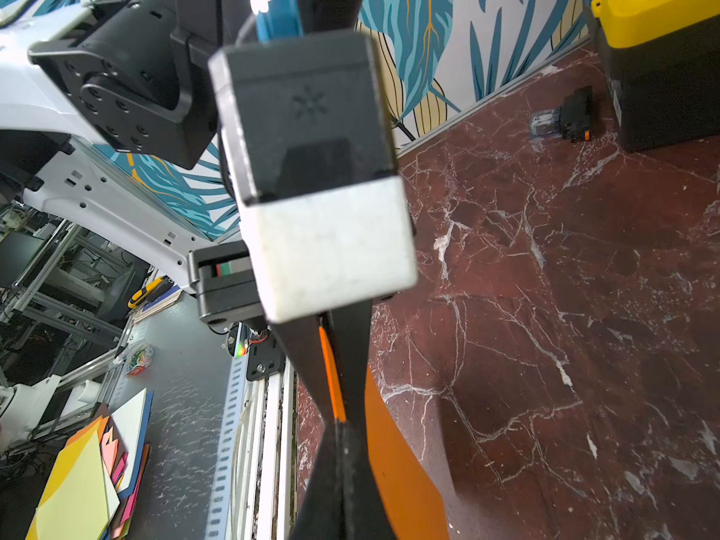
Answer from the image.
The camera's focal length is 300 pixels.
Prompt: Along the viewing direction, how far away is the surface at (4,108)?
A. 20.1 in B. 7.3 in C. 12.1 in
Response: B

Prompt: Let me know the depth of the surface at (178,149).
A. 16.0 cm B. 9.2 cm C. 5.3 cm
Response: A

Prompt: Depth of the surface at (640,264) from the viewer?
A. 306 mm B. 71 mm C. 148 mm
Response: A

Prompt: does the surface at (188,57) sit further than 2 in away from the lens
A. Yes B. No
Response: A

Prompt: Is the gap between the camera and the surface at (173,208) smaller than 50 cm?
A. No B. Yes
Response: A

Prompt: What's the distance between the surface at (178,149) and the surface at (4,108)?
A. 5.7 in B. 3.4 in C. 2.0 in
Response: A

